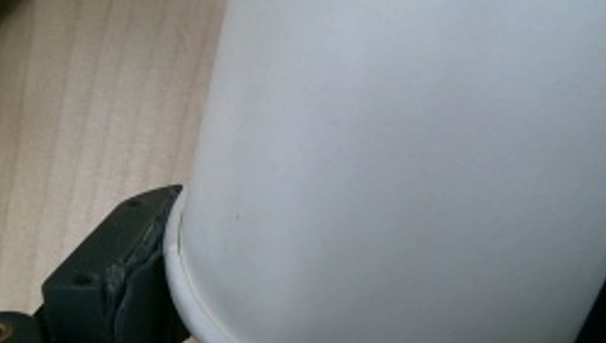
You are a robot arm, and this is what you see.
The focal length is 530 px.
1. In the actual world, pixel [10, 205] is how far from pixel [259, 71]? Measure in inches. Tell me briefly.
Straight-line distance, pixel [10, 205] to pixel [259, 71]: 4.7 in.
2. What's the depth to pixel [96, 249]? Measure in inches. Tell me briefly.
The z-distance from the camera to pixel [96, 249] is 3.0 in.
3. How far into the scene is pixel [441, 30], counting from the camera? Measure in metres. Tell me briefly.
Measured from the camera, pixel [441, 30] is 0.051 m away.
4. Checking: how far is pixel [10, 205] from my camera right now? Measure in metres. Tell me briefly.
In camera coordinates, pixel [10, 205] has a depth of 0.149 m.
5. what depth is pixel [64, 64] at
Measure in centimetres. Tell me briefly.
Seen from the camera, pixel [64, 64] lies at a depth of 15.7 cm.
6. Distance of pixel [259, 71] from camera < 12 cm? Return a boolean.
true
